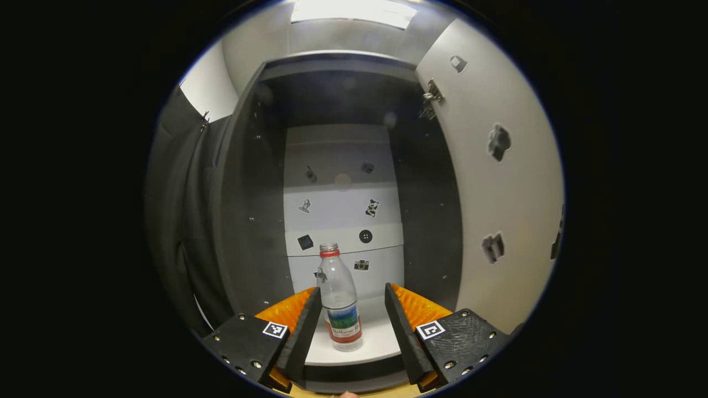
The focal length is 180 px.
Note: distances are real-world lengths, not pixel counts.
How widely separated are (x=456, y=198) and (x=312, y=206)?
39.8cm

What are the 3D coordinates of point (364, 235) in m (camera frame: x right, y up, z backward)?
(0.041, -0.119, -0.525)

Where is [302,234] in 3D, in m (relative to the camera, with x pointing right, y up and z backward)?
(-0.145, -0.115, -0.509)

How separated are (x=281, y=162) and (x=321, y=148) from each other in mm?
144

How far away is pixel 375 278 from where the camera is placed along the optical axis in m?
0.50

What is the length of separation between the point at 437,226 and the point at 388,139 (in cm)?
39.9

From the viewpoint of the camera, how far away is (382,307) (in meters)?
0.40

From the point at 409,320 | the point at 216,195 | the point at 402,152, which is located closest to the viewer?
the point at 409,320

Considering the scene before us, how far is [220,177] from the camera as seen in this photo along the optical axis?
20.5cm

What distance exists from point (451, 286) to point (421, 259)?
13.6 cm

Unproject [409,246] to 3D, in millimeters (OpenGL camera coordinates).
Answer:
(166, -148, -468)

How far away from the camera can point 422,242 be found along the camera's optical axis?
1.275ft

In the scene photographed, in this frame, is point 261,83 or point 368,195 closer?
point 261,83

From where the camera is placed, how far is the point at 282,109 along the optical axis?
0.44 m

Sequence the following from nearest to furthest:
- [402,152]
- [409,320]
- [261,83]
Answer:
1. [409,320]
2. [261,83]
3. [402,152]

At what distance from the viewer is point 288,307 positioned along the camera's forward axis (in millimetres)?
108

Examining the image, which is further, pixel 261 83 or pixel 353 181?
pixel 353 181

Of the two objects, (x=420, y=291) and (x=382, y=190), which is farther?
(x=382, y=190)

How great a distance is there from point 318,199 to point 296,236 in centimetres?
14.8

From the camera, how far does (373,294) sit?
1.583ft

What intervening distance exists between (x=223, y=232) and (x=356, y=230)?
39.0 centimetres

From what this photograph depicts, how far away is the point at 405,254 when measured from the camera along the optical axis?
49.3cm

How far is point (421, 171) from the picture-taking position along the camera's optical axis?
38.0 cm
